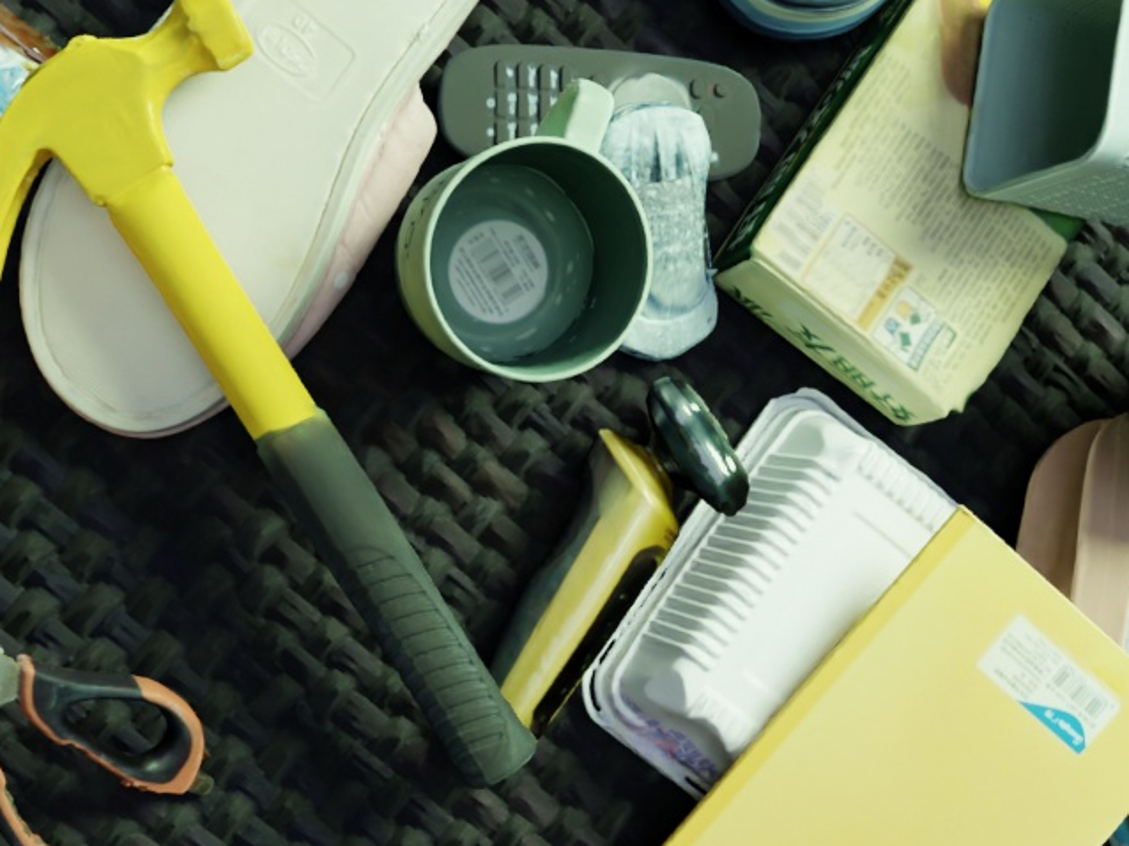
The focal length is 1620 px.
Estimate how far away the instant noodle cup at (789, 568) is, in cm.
67.3
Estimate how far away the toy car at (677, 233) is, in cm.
65.8
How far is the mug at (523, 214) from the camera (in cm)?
60.9
